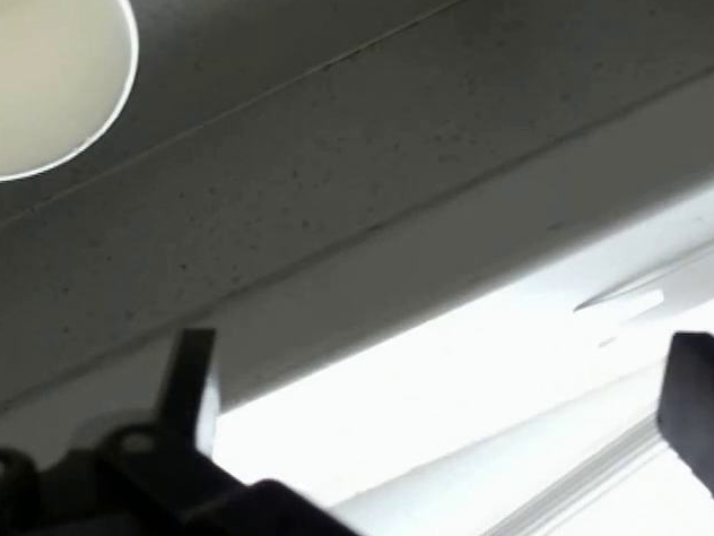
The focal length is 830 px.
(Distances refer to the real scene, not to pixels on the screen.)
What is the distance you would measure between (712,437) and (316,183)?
240mm

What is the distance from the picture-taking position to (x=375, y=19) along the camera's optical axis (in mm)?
396

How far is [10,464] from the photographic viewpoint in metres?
0.10

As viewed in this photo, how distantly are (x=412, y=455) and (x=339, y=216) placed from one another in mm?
108

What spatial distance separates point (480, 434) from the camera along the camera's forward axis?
366 millimetres

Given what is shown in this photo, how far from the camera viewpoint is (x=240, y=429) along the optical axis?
0.30m

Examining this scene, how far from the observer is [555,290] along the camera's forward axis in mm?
302

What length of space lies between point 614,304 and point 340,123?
0.14 m

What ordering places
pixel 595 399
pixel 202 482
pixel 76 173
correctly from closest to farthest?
1. pixel 202 482
2. pixel 595 399
3. pixel 76 173

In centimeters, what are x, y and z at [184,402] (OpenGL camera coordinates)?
(-2.7, -2.1, -12.6)

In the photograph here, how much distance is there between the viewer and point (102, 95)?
24.6cm

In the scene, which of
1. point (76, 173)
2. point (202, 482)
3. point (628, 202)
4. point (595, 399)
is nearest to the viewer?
point (202, 482)

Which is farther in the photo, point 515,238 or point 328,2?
point 328,2

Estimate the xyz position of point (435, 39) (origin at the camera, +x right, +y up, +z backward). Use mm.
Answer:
(36, 108, -395)

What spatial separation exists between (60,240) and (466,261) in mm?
192

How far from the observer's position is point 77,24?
0.24 metres

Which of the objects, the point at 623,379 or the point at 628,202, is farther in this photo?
the point at 623,379

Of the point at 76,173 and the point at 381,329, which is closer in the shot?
the point at 381,329

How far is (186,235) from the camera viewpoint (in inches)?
14.45

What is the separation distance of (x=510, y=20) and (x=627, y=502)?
215mm

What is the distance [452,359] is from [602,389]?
0.281ft

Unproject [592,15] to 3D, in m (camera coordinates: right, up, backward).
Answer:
(0.103, 0.112, -0.378)

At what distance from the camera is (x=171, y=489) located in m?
0.10
